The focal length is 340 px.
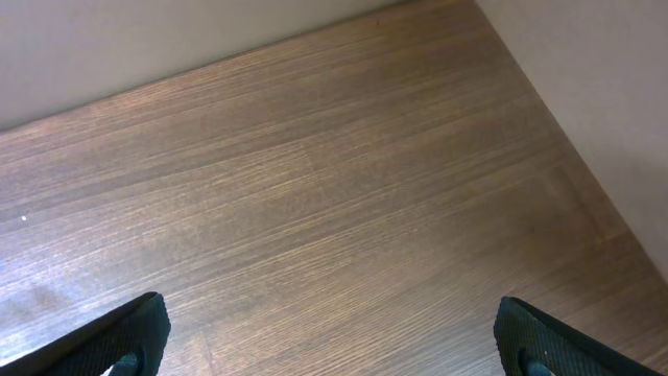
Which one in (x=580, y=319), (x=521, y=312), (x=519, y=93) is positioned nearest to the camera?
(x=521, y=312)

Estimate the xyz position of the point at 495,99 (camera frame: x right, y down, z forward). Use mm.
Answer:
(215, -114, 441)

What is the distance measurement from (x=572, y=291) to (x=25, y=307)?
565 millimetres

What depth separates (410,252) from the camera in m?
0.37

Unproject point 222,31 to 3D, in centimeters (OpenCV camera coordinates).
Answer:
(-12.4, -17.8, 38.8)

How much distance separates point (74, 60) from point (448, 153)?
41.6cm

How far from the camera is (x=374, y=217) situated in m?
0.38

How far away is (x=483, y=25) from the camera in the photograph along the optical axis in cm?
47.8

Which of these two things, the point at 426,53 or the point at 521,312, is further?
the point at 426,53

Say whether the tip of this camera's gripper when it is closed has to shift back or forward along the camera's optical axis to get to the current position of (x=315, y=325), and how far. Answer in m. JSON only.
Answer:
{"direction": "forward", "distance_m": 0.245}

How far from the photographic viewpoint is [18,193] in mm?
353

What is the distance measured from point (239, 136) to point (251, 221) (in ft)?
0.34

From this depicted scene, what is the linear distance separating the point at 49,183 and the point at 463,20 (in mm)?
556

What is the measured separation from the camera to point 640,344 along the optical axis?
0.36 m

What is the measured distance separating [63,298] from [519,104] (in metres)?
0.56

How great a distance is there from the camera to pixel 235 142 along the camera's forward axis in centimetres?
39.1

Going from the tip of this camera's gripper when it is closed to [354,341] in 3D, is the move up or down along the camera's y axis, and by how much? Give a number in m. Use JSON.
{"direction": "down", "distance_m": 0.120}

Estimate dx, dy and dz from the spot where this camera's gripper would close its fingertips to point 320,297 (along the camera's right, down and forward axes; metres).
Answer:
(-0.010, 0.079, 0.254)

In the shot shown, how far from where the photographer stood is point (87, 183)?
1.189ft

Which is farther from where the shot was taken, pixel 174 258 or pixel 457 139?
pixel 457 139

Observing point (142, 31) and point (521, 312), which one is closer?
point (521, 312)

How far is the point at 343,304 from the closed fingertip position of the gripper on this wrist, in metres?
0.27

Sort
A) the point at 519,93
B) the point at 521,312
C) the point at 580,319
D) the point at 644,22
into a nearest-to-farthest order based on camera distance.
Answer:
the point at 521,312 < the point at 644,22 < the point at 580,319 < the point at 519,93

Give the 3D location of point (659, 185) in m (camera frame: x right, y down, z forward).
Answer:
(0.349, -0.001, 0.357)

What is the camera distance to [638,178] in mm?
373

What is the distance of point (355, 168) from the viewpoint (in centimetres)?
39.4

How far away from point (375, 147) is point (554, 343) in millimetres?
344
